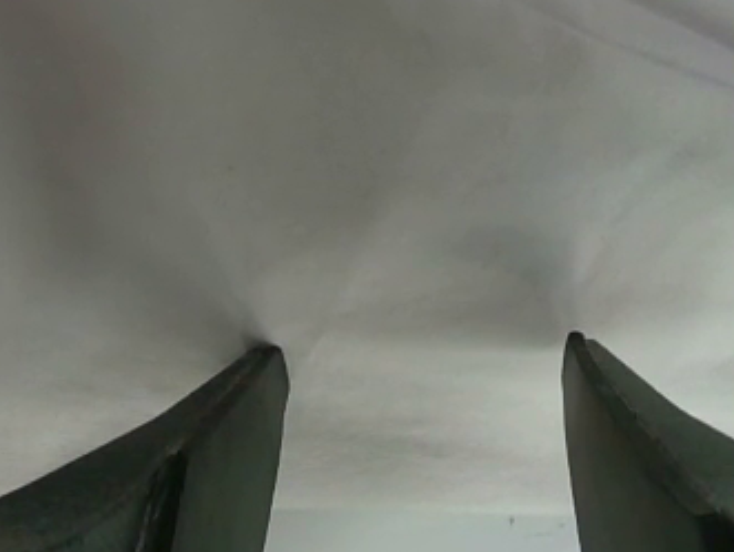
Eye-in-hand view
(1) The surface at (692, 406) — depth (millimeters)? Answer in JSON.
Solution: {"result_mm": 187}
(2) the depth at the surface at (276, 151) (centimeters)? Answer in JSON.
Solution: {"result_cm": 12}
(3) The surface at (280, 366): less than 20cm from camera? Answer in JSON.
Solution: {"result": true}
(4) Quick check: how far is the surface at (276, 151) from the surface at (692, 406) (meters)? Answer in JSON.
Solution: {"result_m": 0.12}
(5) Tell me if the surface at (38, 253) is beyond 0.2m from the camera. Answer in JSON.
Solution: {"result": false}
